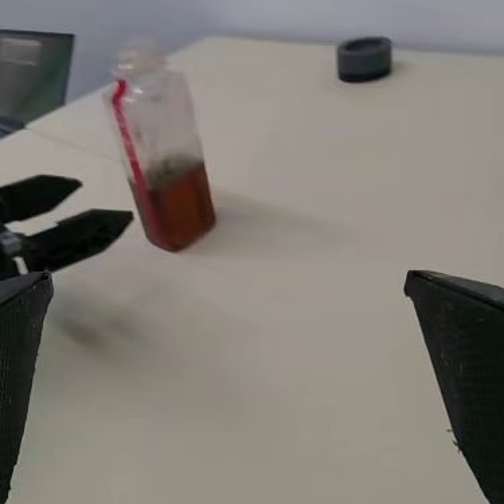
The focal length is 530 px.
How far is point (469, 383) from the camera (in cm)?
8.2
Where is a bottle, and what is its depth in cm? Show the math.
Location: (163, 159)
Endpoints: (136, 45), (187, 246)
Span in pixels = sqrt((187 - 136)^2 + (246 - 45)^2) = 207 px
Real span: about 15.0 cm
Distance = focal length * real span / span in pixels = 530 * 15.0 / 207 = 38.4 cm
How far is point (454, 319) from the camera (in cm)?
8.5
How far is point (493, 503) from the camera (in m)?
0.076
